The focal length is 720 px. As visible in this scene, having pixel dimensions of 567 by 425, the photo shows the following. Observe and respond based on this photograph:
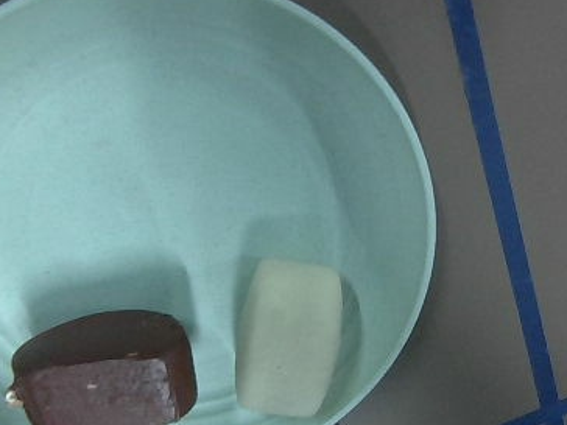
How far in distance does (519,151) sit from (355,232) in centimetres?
7.7

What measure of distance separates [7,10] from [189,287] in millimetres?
122

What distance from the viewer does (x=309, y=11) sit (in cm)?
24.3

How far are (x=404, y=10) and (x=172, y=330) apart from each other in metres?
0.15

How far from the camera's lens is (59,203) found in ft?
0.90

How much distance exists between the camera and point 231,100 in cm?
27.1

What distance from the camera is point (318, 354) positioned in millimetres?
264

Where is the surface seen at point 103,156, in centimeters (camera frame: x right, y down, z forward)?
(-6.6, -2.0, 27.2)

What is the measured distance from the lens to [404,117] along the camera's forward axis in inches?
10.09

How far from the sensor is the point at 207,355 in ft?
1.00

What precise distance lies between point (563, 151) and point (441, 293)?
80 millimetres

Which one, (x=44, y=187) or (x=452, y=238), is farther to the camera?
(x=452, y=238)

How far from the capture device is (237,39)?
0.856ft

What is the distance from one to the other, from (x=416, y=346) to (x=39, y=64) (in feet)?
0.64

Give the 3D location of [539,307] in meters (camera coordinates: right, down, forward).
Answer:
(0.119, 0.044, 0.325)

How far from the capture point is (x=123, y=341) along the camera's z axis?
26.7 cm

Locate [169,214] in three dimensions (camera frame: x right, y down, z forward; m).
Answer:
(-0.044, 0.001, 0.283)

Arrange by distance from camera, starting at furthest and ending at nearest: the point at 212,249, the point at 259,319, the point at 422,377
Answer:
the point at 422,377
the point at 212,249
the point at 259,319

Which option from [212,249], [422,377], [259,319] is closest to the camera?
[259,319]

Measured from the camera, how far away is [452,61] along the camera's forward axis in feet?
0.92

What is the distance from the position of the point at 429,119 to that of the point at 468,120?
1.6 centimetres

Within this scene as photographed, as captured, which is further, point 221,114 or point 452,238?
point 452,238

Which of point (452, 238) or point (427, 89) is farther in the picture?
point (452, 238)
